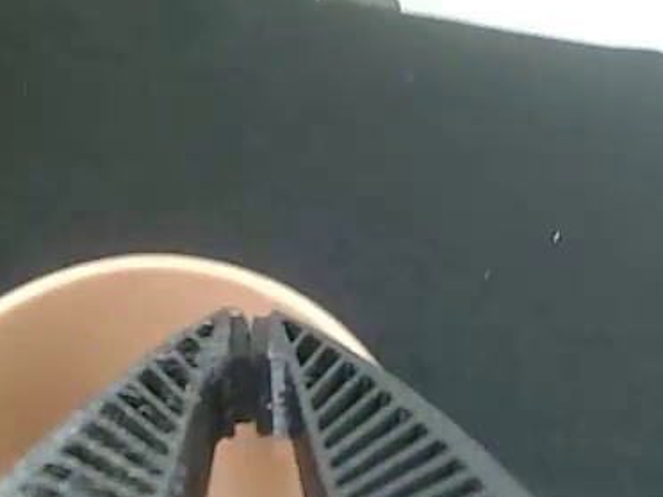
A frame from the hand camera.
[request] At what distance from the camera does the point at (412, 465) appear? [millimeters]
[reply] 100 mm
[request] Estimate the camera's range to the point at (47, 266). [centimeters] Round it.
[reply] 26 cm
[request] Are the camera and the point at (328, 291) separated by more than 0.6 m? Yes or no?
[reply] no
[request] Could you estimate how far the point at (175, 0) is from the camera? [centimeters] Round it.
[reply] 37 cm
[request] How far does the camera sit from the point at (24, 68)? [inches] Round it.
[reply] 13 in
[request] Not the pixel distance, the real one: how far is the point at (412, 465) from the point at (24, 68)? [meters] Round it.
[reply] 0.27 m
